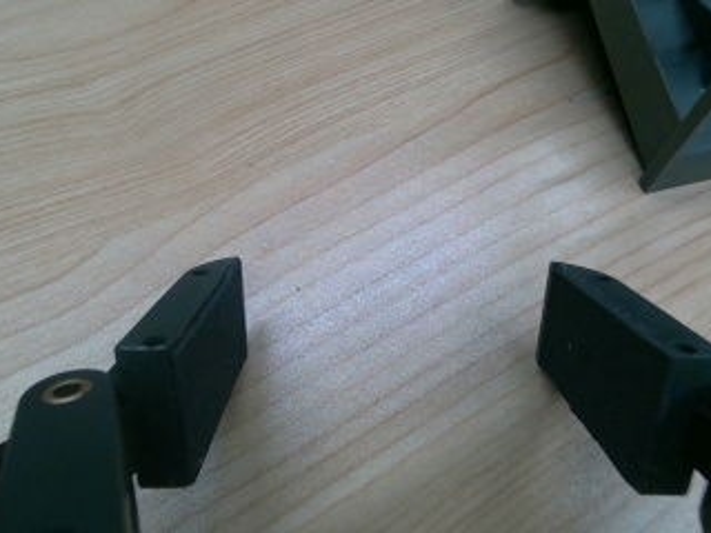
The camera is separated from point 363,169 by 131 millimetres.
Point 23,267 and the basket located at 703,123 are 162 millimetres apart.
The z-distance from the camera to the basket located at 703,123 is 110 millimetres.
The photo places point 583,478 at a depth of 94 millimetres.
